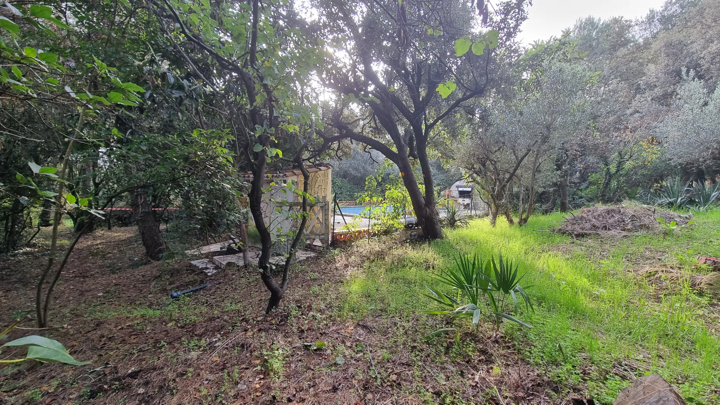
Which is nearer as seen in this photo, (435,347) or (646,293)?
(435,347)

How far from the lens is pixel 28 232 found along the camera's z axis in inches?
242

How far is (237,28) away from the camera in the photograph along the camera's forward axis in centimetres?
190

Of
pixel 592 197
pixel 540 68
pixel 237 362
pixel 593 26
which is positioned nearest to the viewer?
pixel 237 362

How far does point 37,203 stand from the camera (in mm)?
1734

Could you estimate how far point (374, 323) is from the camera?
277cm

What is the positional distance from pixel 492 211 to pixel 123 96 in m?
8.54

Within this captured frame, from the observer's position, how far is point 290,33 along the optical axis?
2.22 m

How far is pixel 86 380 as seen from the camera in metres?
2.03

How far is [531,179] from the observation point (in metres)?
6.97

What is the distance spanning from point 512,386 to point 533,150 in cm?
692

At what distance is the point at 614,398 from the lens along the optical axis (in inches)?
63.9

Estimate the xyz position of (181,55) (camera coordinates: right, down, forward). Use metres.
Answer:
(-1.49, -1.23, 2.27)

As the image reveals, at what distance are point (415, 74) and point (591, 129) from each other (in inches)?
306

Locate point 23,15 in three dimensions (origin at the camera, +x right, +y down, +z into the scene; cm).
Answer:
(-110, -61, 89)

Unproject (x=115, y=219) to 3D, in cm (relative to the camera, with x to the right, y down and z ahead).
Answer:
(-864, 60, 960)

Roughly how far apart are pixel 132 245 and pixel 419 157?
7.75 meters

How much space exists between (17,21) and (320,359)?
5300 millimetres

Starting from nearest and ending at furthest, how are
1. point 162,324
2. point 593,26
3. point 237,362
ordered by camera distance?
point 237,362 < point 162,324 < point 593,26

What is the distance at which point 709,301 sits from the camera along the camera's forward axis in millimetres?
2738

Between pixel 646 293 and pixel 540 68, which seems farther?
pixel 540 68

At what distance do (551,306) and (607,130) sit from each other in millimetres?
11651

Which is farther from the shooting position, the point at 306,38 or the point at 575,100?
the point at 575,100
